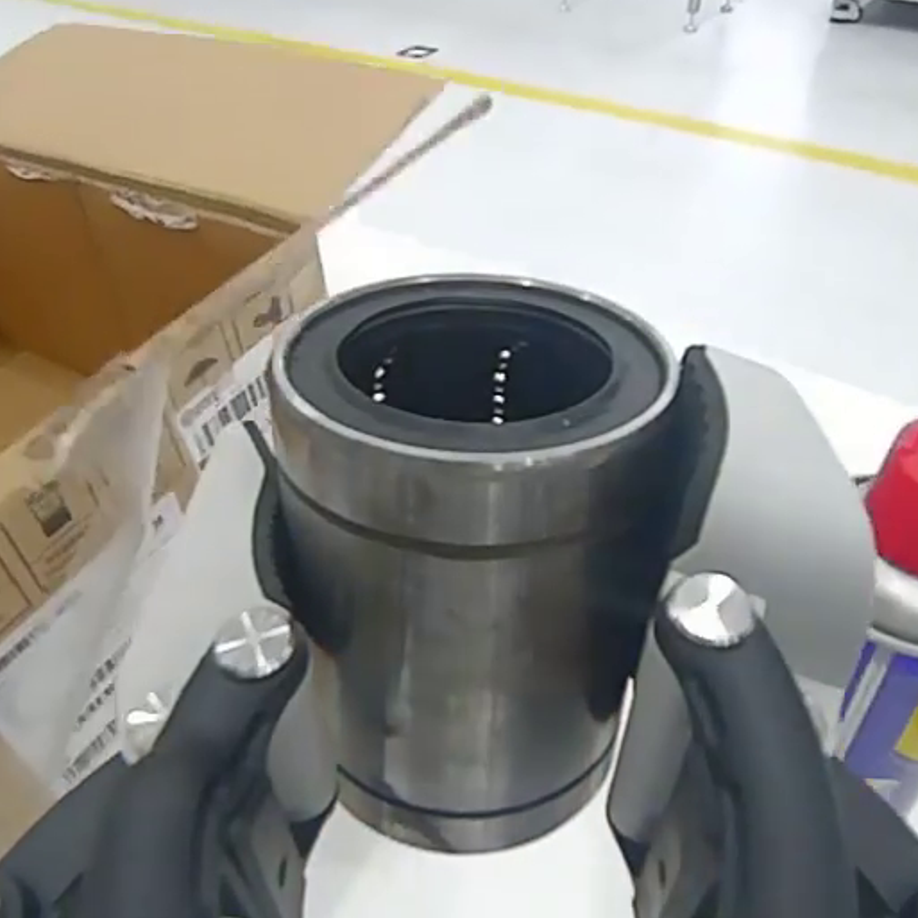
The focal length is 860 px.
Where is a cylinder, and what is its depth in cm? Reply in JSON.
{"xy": [469, 441], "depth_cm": 9.1}
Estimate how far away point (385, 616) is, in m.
0.100
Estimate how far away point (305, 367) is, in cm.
10.6
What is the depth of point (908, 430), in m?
0.213
